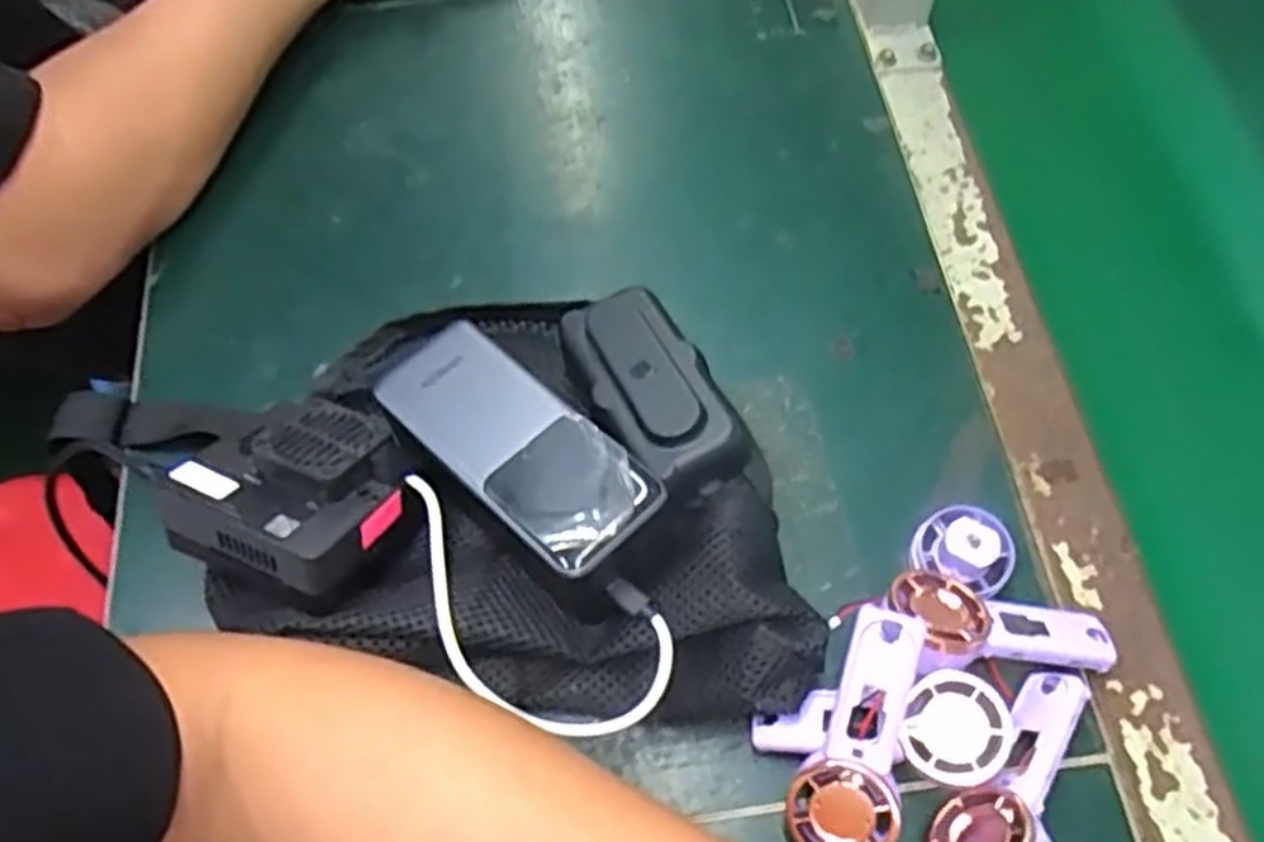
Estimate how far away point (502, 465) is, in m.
0.360
